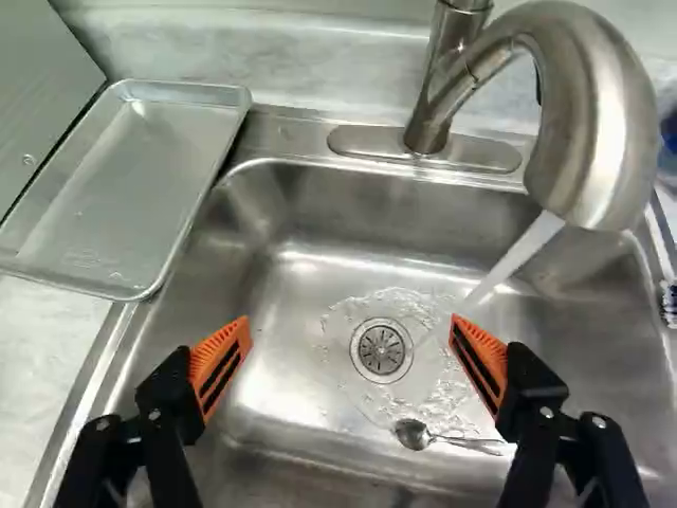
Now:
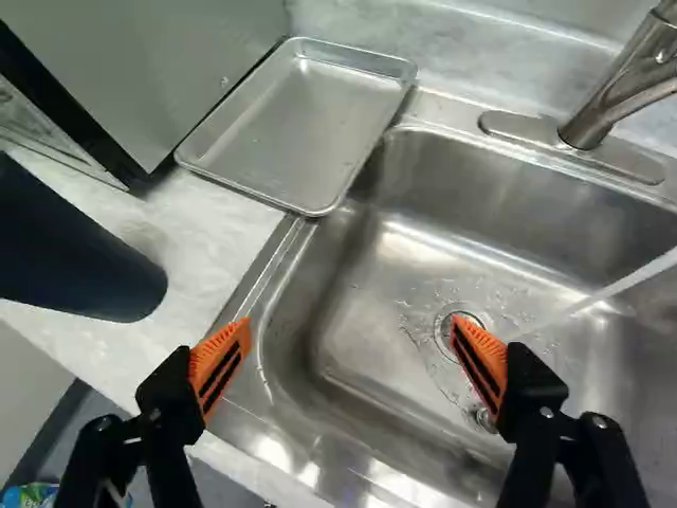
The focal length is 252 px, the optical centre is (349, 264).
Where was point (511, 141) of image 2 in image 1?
[363, 157]
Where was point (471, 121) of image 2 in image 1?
[320, 141]
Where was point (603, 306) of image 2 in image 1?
[503, 290]
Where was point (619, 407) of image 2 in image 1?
hidden
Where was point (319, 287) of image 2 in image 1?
hidden
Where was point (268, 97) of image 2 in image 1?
[93, 158]
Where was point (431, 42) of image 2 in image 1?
[258, 63]
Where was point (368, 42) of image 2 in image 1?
[197, 73]
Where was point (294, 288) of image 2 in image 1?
[139, 382]
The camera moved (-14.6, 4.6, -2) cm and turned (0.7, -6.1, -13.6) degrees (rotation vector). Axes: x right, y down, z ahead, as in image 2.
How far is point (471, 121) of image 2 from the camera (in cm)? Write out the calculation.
Match in image 1: (320, 141)
Lens distortion: small
With the camera's turn undone = (320, 141) rotated by (-0.7, 6.1, 13.6) degrees = (376, 145)
Shift in x = 376 - 471 = -95 px
Pixels from centre = 376 - 349 = 27 px
Depth = (focal length * move right - pixels from centre * move ahead) / shift = (252 * (-14.6) - 27 * (-2)) / (-95) = (-3679.2 - (-54)) / (-95) = -3625.2 / (-95) = 38.2 cm
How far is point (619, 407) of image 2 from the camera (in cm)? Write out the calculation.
Match in image 1: hidden, so can't triangulate
Estimated depth ≈ 38.3 cm
